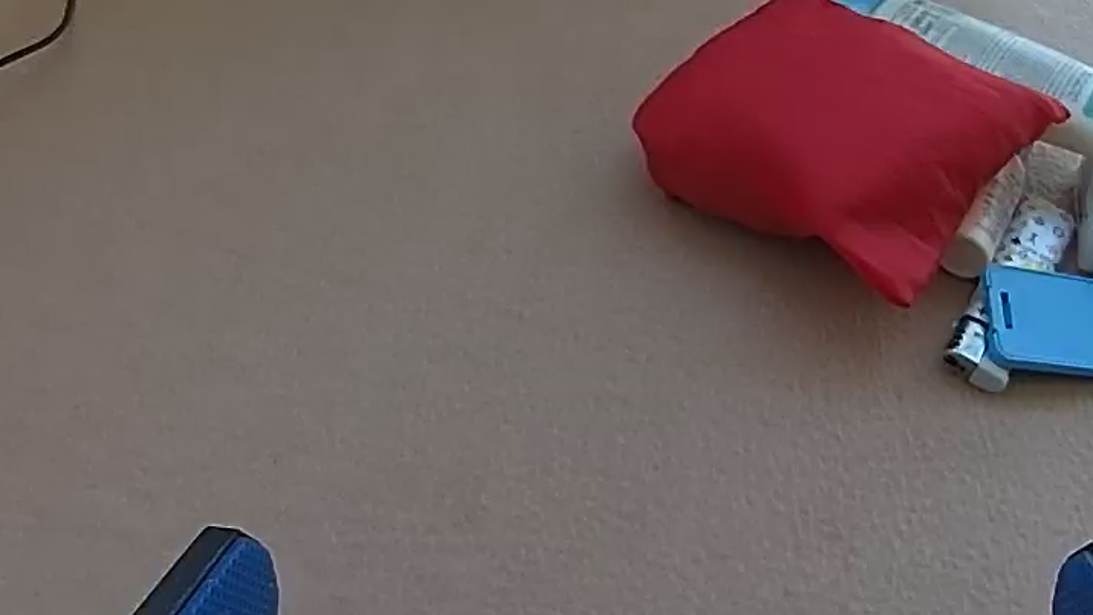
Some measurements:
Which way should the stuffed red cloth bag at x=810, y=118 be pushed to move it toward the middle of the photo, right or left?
left
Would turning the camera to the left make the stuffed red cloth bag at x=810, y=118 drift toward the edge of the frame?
yes
